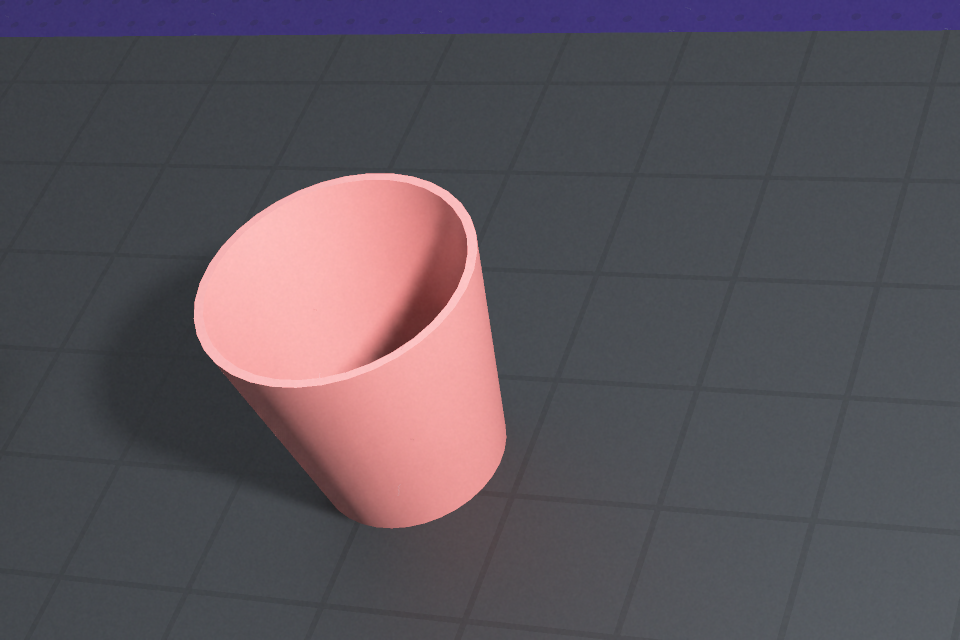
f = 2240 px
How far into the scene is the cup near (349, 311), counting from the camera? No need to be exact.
73 centimetres

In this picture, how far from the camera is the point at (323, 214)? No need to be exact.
71 centimetres

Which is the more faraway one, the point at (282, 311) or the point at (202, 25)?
the point at (202, 25)

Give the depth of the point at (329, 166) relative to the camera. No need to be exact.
85 centimetres

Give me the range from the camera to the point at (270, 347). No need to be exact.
72 centimetres

